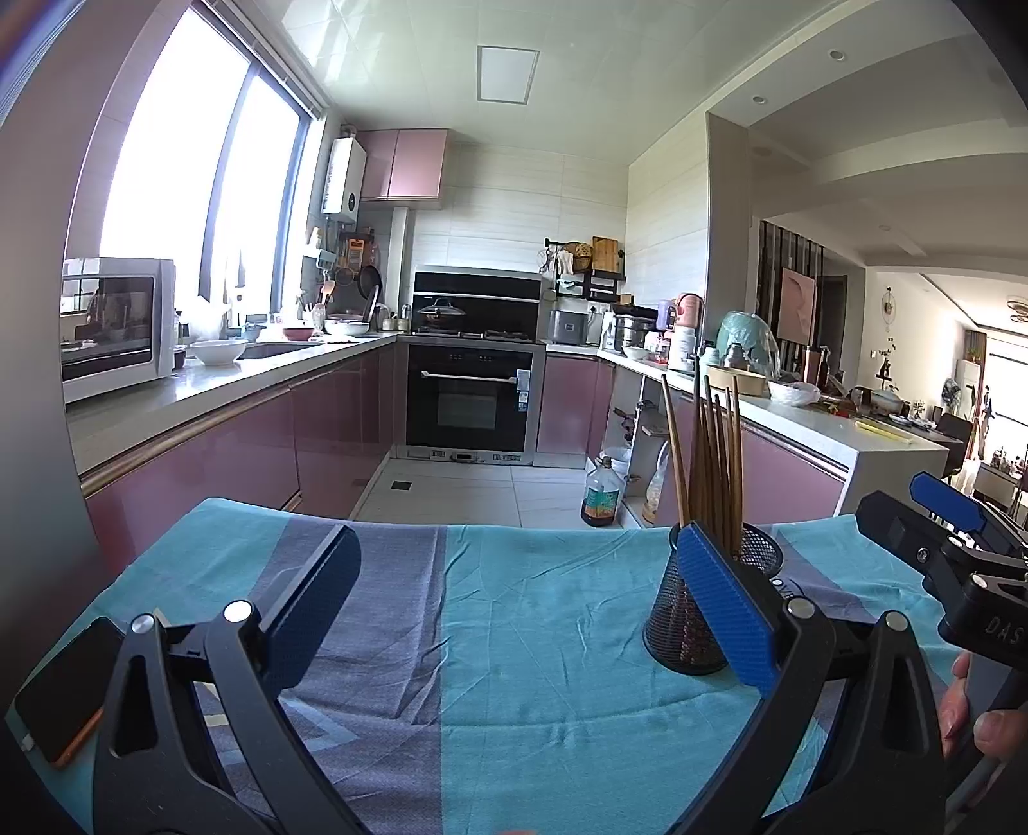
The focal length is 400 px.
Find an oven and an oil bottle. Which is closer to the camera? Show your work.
Oven: pixel (473, 399), depth ≈ 224.9 cm
Oil bottle: pixel (601, 495), depth ≈ 172.6 cm
Compare the depths: 172.6 < 224.9
Answer: oil bottle
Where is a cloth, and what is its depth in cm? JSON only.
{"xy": [547, 643], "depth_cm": 24.5}
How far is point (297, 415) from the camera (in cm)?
93.1
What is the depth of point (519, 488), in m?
2.08
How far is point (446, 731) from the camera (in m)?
0.16
